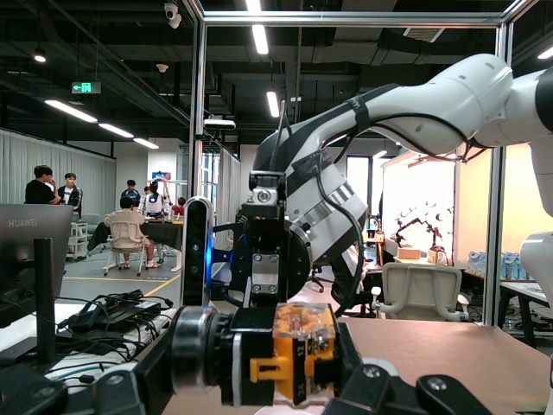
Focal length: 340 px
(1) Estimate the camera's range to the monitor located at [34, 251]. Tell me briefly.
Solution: Roughly 0.885 meters from the viewpoint.
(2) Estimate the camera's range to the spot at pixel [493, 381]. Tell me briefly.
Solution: Roughly 0.856 meters from the viewpoint.
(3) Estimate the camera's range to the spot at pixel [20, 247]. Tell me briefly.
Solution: Roughly 0.835 meters from the viewpoint.
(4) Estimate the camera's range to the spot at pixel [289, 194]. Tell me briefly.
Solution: Roughly 0.394 meters from the viewpoint.
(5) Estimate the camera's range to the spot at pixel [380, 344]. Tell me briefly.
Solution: Roughly 1.087 meters from the viewpoint.
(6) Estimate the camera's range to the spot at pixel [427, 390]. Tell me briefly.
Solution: Roughly 0.099 meters from the viewpoint.
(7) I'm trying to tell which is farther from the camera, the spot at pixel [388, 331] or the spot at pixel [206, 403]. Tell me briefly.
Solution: The farther one is the spot at pixel [388, 331].
